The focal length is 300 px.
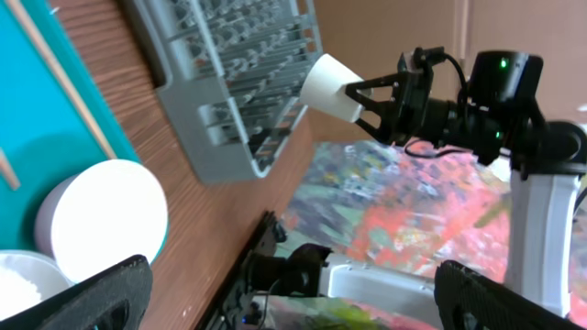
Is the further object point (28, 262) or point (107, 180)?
point (107, 180)

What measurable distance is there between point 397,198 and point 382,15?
58.0 centimetres

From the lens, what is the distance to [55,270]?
24.0 centimetres

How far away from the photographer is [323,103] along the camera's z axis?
0.433 metres

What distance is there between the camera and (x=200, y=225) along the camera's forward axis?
1.541ft

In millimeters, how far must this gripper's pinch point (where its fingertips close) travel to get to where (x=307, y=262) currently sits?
397

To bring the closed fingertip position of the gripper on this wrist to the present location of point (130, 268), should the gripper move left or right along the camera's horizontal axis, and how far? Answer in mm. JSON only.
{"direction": "left", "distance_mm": 45}

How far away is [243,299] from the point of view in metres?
0.512

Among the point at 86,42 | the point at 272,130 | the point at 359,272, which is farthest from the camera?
the point at 272,130

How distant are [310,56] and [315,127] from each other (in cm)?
24.7

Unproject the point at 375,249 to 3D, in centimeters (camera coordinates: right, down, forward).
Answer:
(31.3, 32.2, 114.6)

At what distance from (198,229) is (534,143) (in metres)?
0.466

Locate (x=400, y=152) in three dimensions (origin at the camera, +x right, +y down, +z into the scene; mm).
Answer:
(334, -42, 936)

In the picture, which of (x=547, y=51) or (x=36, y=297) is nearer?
(x=36, y=297)

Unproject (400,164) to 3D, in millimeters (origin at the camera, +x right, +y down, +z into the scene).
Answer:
(341, -5, 957)

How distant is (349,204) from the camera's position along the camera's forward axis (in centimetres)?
110.5

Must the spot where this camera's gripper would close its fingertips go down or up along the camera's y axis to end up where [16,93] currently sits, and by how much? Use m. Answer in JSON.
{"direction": "up", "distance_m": 0.096}

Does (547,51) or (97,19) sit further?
(547,51)

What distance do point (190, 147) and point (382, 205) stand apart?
794mm

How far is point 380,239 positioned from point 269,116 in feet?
2.372

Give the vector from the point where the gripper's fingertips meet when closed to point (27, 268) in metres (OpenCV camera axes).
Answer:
(-0.211, 0.048, 0.140)

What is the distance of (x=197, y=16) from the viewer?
329mm

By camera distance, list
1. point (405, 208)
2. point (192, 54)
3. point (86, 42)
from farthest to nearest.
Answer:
point (405, 208) > point (192, 54) > point (86, 42)

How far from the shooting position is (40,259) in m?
0.232

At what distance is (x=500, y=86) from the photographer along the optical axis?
1.181 ft

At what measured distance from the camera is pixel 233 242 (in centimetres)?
55.1

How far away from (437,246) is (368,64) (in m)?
0.670
